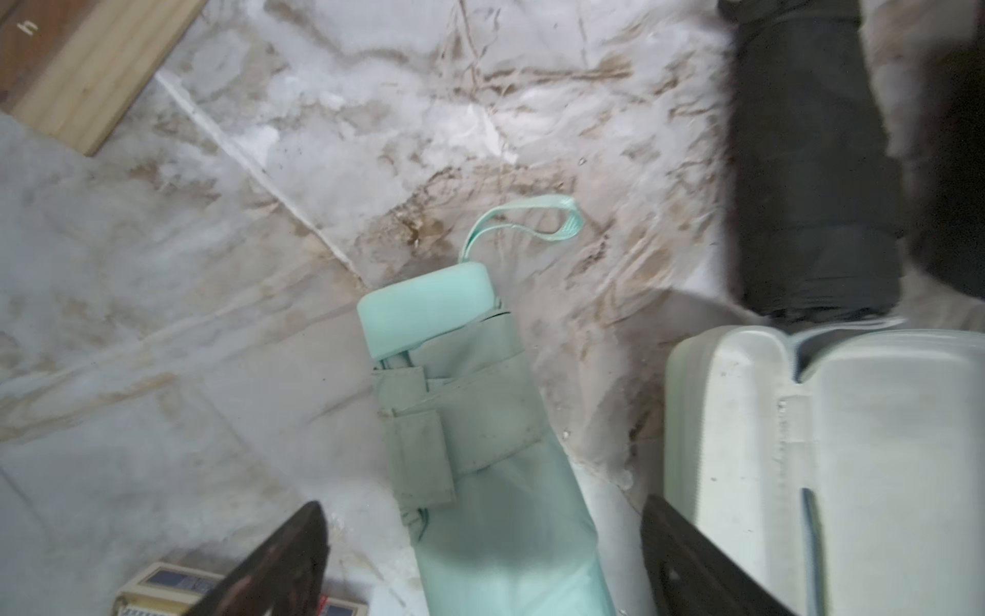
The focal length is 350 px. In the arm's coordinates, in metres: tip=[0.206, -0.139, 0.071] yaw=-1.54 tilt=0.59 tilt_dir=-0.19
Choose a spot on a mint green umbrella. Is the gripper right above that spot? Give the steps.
Mint green umbrella: at (479, 426)
Going straight down, the gripper lands at: (477, 486)
Error right in the picture ≈ 0.001 m
Error up in the picture ≈ 0.019 m
Picture right, in the arm's axes = (cos(yaw), sin(yaw)) = (cos(-1.54), sin(-1.54)) = (0.031, -1.000)
Picture up, in the arm's axes = (-sin(yaw), cos(yaw)) = (1.000, 0.031)
Move = error right × picture right + error up × picture up = 0.001 × (0.031, -1.000) + 0.019 × (1.000, 0.031) = (0.019, 0.000) m
Goal = tip + move = (0.206, -0.139) + (0.019, 0.000) = (0.225, -0.139) m
Distance to move = √(0.019² + 0.000²) = 0.019 m
Lined up (within 0.02 m)? 0.019 < 0.02, so yes
